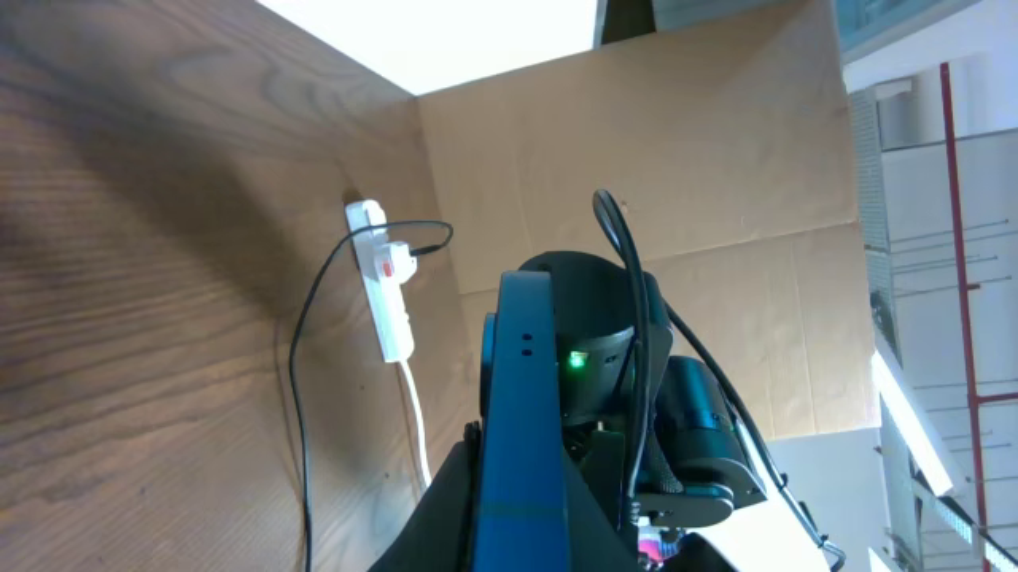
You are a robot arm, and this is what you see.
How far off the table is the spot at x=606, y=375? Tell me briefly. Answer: It's 28 cm up.
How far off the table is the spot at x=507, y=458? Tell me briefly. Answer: It's 26 cm up.
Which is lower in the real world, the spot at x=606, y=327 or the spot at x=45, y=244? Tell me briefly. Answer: The spot at x=45, y=244 is lower.
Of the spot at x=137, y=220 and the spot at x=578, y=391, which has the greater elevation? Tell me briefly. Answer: The spot at x=578, y=391 is higher.
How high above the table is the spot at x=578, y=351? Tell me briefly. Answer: Its height is 27 cm.
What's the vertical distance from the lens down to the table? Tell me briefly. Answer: The camera is at 28 cm.
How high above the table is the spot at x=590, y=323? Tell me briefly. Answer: Its height is 27 cm.
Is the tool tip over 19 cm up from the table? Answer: yes
